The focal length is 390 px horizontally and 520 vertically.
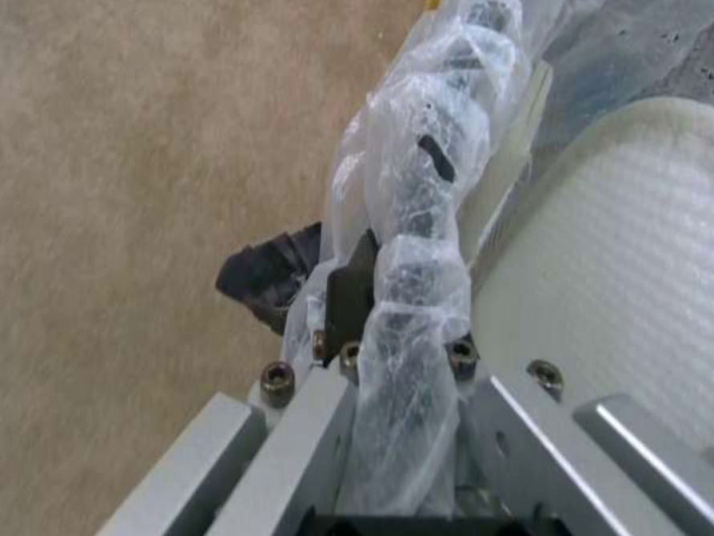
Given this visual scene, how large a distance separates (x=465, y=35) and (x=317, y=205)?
15.33 inches

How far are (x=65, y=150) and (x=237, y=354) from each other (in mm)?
273

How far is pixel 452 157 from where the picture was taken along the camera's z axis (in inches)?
4.53

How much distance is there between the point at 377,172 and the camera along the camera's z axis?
13.4 centimetres

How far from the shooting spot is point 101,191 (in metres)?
0.427

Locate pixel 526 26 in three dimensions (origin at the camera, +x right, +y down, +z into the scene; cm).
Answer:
(5.5, -5.9, 12.7)

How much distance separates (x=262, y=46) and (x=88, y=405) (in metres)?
0.427

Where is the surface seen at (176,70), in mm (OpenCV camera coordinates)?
(-246, -202, 520)

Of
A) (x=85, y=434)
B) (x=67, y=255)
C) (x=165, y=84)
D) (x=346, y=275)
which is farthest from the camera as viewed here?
(x=165, y=84)

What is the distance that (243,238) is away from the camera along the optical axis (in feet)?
1.499

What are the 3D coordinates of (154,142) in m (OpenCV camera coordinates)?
(-0.249, -0.116, 0.470)

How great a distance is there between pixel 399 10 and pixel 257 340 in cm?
53.2

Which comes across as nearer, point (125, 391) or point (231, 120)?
point (125, 391)

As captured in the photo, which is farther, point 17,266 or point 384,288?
point 17,266

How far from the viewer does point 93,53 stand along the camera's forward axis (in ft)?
1.620

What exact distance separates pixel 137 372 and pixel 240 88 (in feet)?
1.041

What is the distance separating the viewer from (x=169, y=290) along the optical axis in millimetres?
409

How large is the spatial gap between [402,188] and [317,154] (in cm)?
43.7

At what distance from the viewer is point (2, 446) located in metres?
0.320

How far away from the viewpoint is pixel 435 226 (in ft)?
0.359

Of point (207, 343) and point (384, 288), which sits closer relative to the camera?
point (384, 288)

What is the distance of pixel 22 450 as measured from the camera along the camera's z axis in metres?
0.323

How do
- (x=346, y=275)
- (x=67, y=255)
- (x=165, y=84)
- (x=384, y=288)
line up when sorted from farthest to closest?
1. (x=165, y=84)
2. (x=67, y=255)
3. (x=346, y=275)
4. (x=384, y=288)
